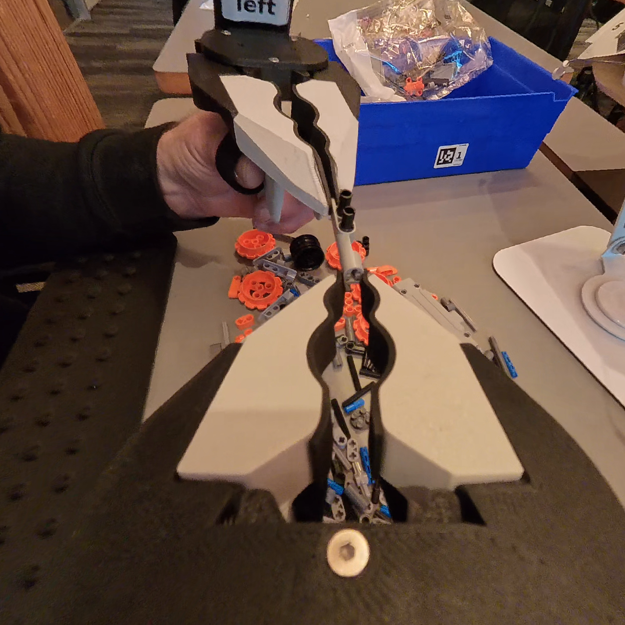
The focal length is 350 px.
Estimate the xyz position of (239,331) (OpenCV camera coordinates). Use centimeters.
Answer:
(-5.8, 1.6, 31.2)

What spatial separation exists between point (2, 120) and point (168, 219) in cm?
42.9

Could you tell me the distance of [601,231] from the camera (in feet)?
1.214

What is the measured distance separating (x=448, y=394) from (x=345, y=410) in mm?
189

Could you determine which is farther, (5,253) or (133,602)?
(5,253)

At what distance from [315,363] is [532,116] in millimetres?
475

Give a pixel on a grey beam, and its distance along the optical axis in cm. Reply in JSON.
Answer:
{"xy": [347, 253], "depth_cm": 13.0}

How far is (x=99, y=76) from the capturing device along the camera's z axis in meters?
2.665

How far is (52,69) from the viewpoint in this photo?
0.571 meters

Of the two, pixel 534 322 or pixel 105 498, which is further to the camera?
pixel 534 322

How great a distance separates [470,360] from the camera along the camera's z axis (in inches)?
3.33

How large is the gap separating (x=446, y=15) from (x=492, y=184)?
0.833 feet

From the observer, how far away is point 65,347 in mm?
286

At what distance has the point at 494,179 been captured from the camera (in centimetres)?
44.9

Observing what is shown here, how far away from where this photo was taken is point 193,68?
0.189m

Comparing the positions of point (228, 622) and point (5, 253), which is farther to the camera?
point (5, 253)

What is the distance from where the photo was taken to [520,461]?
0.202 feet

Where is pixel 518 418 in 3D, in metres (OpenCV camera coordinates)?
(0.044, 0.022, 0.069)
